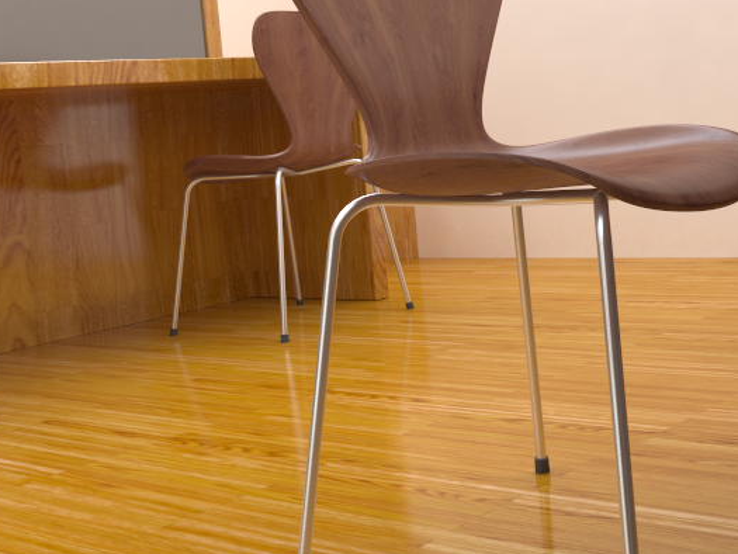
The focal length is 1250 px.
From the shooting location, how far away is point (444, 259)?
3.86m

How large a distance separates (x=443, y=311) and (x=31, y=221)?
0.96 m

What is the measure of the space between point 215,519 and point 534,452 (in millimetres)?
412

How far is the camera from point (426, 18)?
1.29 metres

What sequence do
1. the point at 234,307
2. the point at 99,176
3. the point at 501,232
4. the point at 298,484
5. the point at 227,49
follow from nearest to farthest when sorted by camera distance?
1. the point at 298,484
2. the point at 99,176
3. the point at 234,307
4. the point at 501,232
5. the point at 227,49

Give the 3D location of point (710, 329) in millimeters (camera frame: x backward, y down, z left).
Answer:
(-2286, 97, -628)

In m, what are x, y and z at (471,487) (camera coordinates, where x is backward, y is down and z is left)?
(-1.47, 0.24, -0.12)

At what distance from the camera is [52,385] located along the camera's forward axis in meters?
2.37

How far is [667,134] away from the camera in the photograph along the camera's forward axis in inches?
50.6

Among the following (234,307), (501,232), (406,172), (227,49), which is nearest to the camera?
(406,172)

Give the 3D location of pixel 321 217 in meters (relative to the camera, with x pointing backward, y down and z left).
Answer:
(-3.16, -0.15, 0.12)

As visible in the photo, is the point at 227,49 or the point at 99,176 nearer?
the point at 99,176

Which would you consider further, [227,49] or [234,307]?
[227,49]

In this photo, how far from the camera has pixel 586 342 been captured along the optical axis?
228 cm

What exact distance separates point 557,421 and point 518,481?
278 mm

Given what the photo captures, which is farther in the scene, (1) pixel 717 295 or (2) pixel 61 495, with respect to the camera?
(1) pixel 717 295

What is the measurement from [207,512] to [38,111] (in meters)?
1.65

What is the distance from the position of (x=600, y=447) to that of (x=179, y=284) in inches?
57.5

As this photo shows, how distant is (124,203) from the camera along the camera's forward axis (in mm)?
3064

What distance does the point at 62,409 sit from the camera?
214cm

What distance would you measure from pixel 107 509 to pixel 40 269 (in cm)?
147

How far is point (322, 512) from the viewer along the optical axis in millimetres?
1427

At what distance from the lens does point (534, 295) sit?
115 inches
